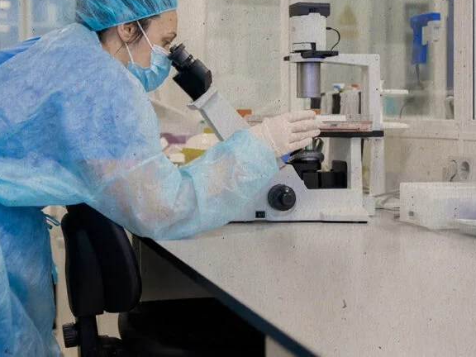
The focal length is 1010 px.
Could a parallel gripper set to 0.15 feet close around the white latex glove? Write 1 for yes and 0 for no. 0
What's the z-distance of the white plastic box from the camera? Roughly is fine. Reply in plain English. The distance from the camera to the white plastic box is 7 feet.
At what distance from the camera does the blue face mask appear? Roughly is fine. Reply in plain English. The blue face mask lies at roughly 8 feet from the camera.
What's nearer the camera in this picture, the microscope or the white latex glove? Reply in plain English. In this photo, of the microscope and the white latex glove, the one closer to the camera is the white latex glove.
